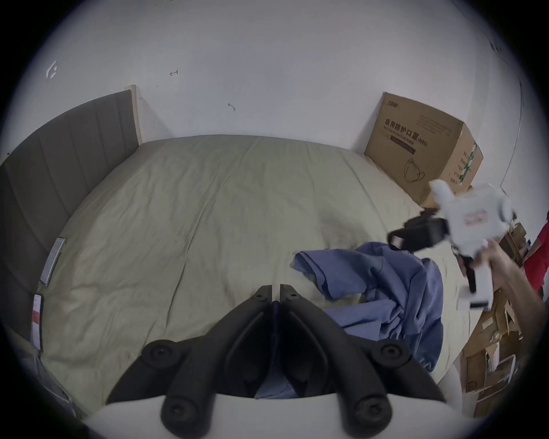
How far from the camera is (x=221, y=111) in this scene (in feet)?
2.39

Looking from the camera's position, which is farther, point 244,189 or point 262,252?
point 244,189

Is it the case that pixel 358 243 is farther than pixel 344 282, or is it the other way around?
pixel 358 243

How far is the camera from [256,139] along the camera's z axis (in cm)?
79.2

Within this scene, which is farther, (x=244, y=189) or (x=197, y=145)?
(x=197, y=145)

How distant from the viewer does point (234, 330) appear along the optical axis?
6.2 cm

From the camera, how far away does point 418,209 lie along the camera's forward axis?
559mm

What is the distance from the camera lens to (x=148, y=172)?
0.46 metres

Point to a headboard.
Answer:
(58,166)

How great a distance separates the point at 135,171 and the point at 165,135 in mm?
437

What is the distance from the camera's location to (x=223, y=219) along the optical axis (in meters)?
0.35

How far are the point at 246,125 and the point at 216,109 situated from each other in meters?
0.20

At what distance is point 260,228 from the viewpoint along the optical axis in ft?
1.14

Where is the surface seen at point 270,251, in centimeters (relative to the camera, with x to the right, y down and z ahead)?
(-0.9, 5.9, 30.8)

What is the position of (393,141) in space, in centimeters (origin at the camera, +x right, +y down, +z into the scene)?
(71.4, -47.7, 73.6)

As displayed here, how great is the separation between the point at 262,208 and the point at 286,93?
0.73m

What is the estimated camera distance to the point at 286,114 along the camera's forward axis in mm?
790

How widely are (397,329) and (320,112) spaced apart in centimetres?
102.4
